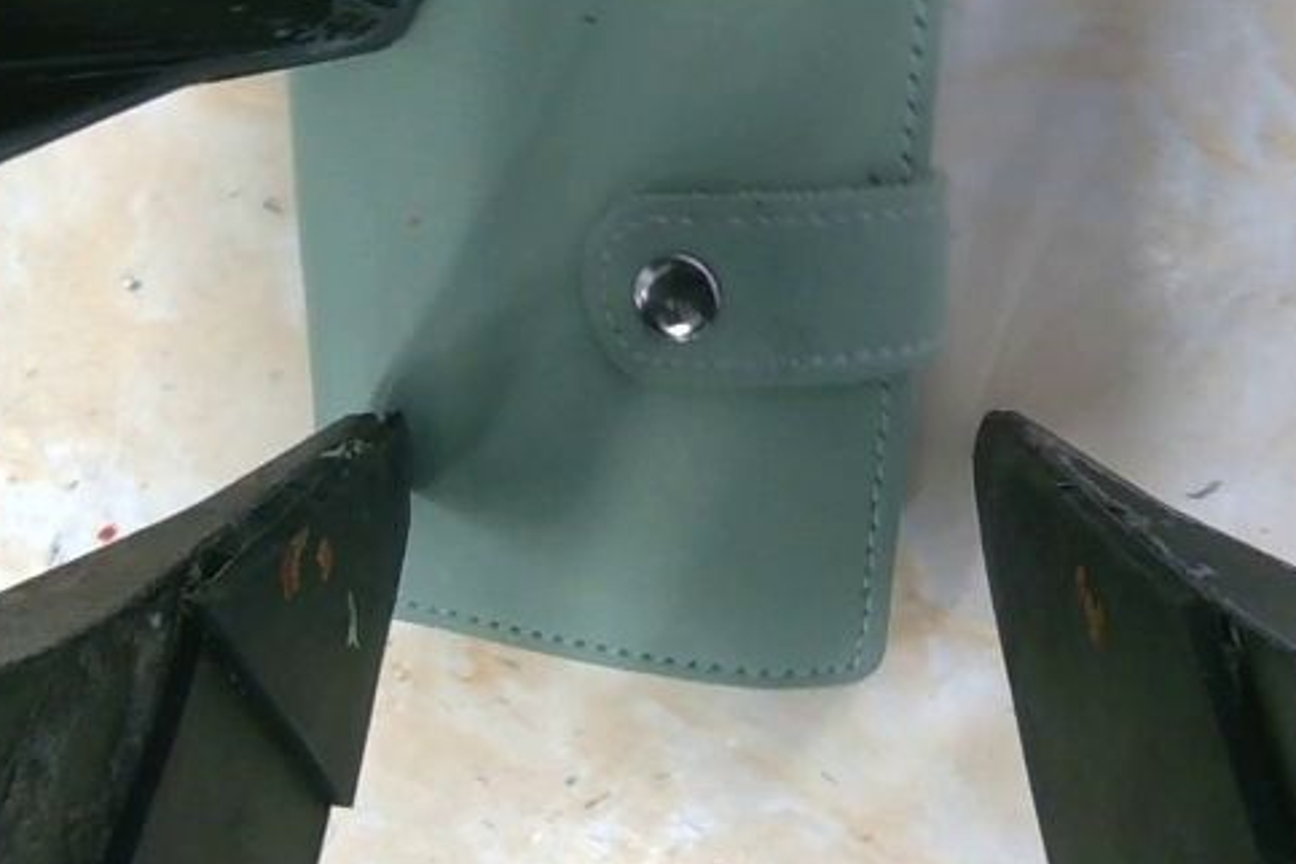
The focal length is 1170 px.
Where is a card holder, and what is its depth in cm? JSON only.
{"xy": [650, 55], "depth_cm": 13.0}
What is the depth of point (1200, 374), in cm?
14.7
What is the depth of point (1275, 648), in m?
0.075
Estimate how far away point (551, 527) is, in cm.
14.7
